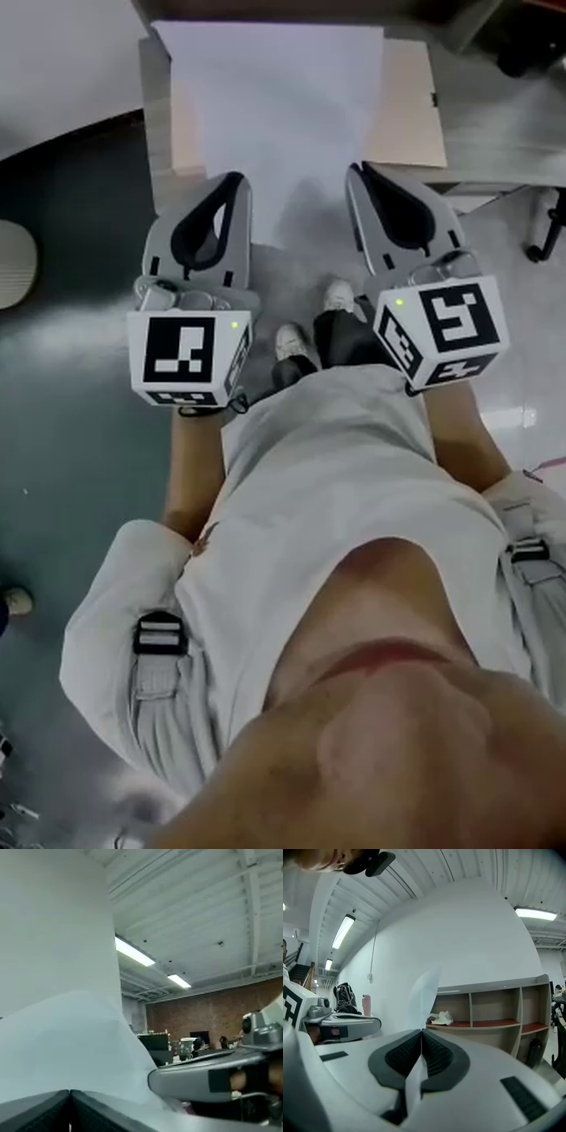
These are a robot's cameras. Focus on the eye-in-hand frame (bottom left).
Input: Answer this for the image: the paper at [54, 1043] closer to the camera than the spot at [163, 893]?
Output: yes
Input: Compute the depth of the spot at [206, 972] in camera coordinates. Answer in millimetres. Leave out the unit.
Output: 4604
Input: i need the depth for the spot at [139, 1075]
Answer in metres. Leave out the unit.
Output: 0.172
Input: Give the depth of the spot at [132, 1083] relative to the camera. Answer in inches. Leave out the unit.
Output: 6.4
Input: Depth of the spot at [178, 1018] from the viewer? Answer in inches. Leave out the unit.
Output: 204.8
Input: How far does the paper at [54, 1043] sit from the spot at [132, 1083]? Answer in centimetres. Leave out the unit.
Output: 9.4
